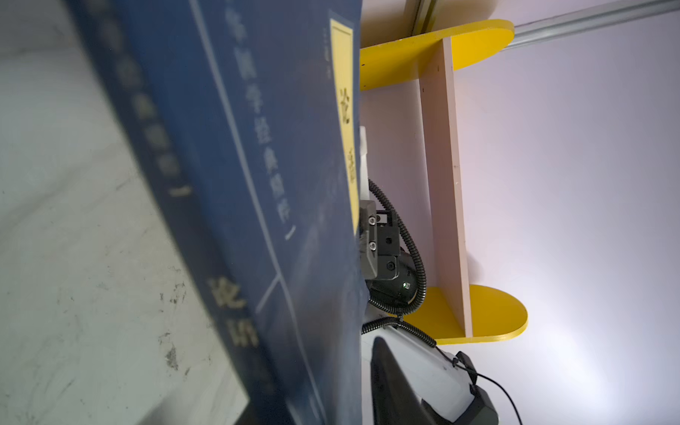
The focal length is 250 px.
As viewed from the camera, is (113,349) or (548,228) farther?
(548,228)

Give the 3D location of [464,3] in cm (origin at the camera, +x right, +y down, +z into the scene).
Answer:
(21.4, -33.4, 43.0)

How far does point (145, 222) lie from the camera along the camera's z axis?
289 millimetres

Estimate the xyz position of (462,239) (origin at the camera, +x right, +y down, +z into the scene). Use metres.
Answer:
(0.215, 0.044, 0.448)

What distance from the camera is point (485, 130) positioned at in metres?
0.613

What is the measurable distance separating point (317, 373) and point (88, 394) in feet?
0.902

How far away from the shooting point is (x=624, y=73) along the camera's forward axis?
0.561 meters

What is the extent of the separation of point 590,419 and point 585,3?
95.7 cm

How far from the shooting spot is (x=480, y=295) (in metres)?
0.607

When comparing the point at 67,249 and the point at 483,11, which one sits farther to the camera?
the point at 483,11

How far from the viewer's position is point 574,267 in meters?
0.643

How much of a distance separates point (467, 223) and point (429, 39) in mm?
423

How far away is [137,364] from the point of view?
0.262 meters

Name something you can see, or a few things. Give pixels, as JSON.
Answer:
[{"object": "held book", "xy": [237, 182]}]

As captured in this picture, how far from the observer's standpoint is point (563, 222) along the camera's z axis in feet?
2.063

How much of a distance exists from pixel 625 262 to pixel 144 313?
97.9cm

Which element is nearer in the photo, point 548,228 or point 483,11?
point 483,11

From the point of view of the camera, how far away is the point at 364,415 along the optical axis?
12.3 centimetres
